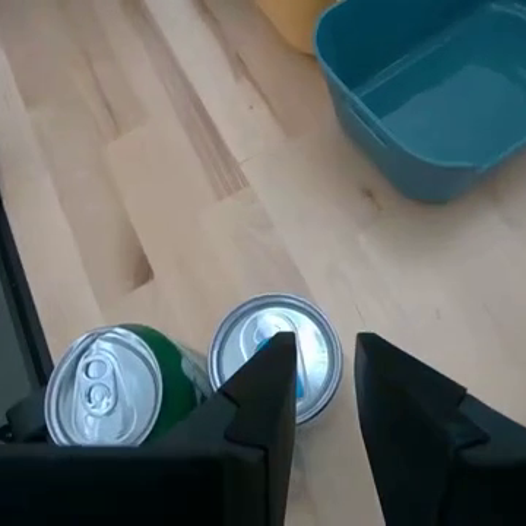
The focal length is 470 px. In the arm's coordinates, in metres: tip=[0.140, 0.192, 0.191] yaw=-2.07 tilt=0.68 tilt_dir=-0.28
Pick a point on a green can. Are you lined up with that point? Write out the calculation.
Green can: at (111, 387)
Going straight down, the gripper lands at: (354, 388)
Error right in the picture ≈ -0.096 m
Error up in the picture ≈ -0.006 m
Picture right, in the arm's axes = (cos(yaw), sin(yaw)) = (cos(-2.07), sin(-2.07)) = (-0.479, -0.878)
Picture up, in the arm's axes = (-sin(yaw), cos(yaw)) = (0.878, -0.479)
Move = error right · picture right + error up · picture up = -0.096 · (-0.479, -0.878) + (-0.006) · (0.878, -0.479) = (0.041, 0.087) m
New position = tip + move = (0.140, 0.192) + (0.041, 0.087) = (0.181, 0.279) m
Distance to move = √(0.041² + 0.087²) = 0.096 m
Lined up (within 0.02 m)? 0.096 ≥ 0.02, so no
